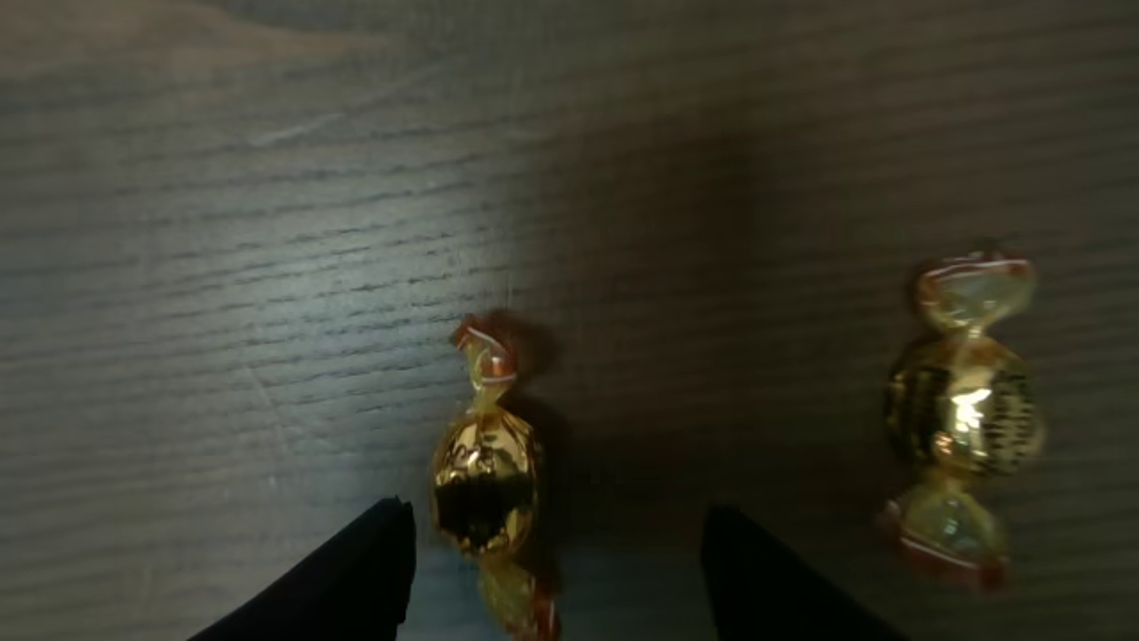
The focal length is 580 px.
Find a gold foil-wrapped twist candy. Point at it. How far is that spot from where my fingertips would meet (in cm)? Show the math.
Where the fingertips would meet: pixel (568, 505), depth ≈ 9.9 cm
Gold foil-wrapped twist candy: pixel (963, 419), depth ≈ 9.7 cm
Ahead = object depth − fingertip depth = 9.7 − 9.9 = -0.2 cm
Right of the fingertips ≈ 6.6 cm
Down from the fingertips ≈ -1.5 cm
Straight-line distance = √(ahead² + right² + down²) = √((-0.2)² + 6.6² + (-1.5)²) = 6.8 cm
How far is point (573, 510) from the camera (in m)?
0.11
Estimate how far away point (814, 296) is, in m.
0.11
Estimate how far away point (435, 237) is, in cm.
10.6
